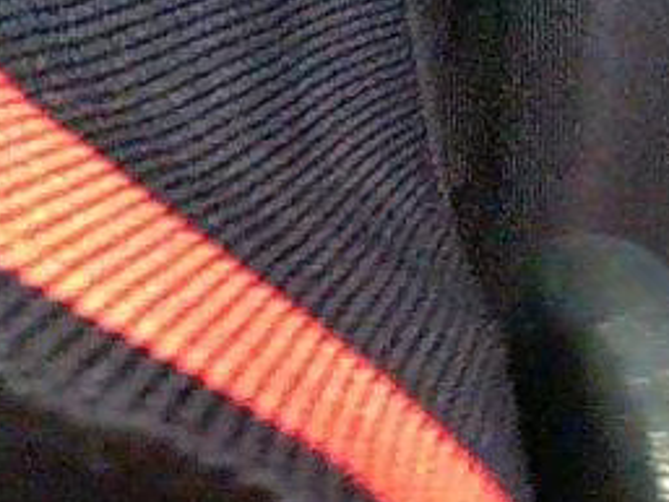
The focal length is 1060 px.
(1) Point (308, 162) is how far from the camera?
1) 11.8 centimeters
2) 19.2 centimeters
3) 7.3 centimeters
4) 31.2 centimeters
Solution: 3
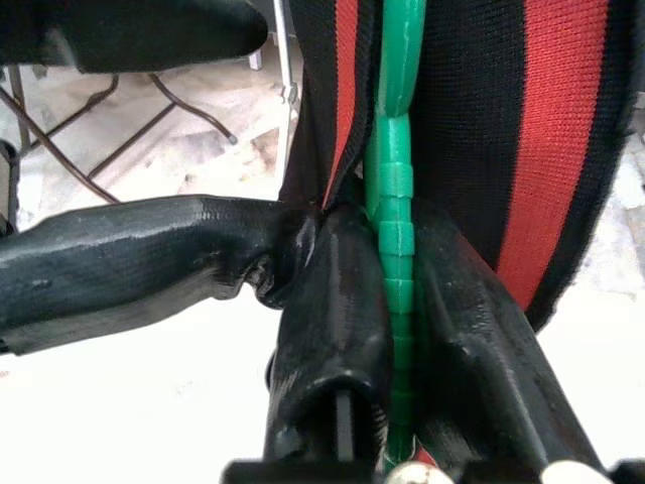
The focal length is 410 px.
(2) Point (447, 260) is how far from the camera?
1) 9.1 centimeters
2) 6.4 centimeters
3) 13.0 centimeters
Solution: 2
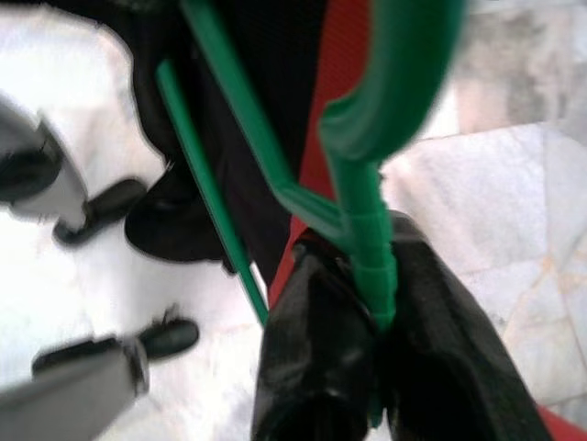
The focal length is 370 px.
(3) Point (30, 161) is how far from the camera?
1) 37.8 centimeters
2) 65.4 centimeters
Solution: 1
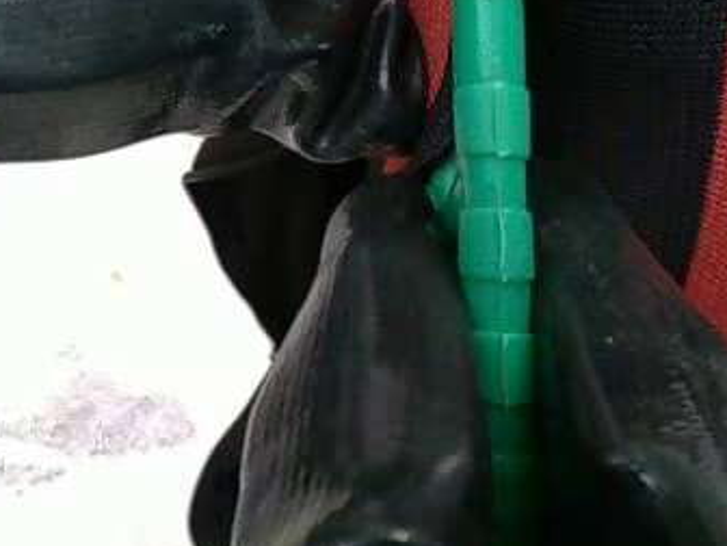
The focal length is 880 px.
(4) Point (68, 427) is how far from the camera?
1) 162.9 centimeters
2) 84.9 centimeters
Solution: 2
